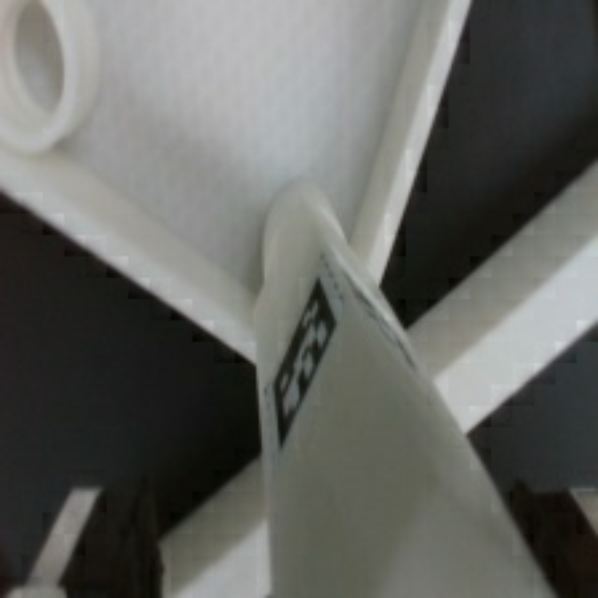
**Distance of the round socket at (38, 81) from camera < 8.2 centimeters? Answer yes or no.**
no

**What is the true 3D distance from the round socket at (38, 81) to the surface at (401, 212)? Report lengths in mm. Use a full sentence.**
The segment joining the round socket at (38, 81) and the surface at (401, 212) has a length of 142 millimeters.

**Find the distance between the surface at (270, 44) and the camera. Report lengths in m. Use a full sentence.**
The surface at (270, 44) is at a depth of 0.167 meters.

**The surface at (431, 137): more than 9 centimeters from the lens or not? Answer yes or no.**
yes

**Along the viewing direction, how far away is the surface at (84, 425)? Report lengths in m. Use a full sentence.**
From the lens, the surface at (84, 425) is about 0.189 meters away.

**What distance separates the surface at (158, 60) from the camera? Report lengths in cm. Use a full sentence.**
The surface at (158, 60) is at a depth of 16.3 centimeters.

